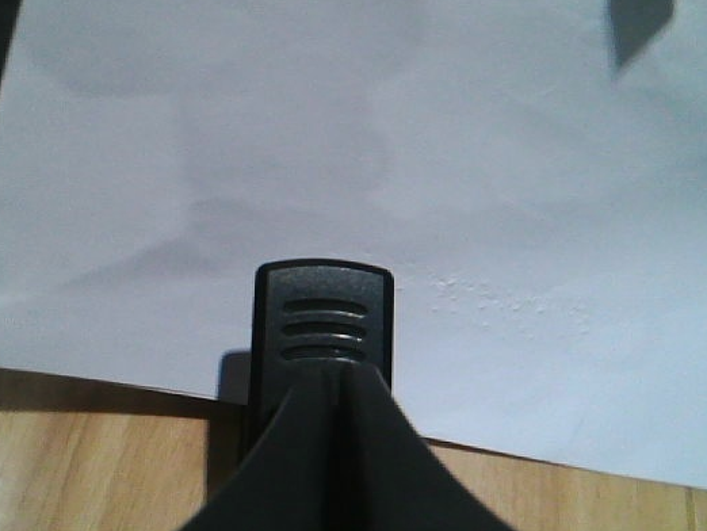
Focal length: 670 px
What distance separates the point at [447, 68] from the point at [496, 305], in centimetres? ~12 cm
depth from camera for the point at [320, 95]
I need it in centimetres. ~29 cm
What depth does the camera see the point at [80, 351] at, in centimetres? ~22 cm
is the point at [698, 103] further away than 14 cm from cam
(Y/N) Y
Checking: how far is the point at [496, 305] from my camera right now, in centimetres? ~25 cm
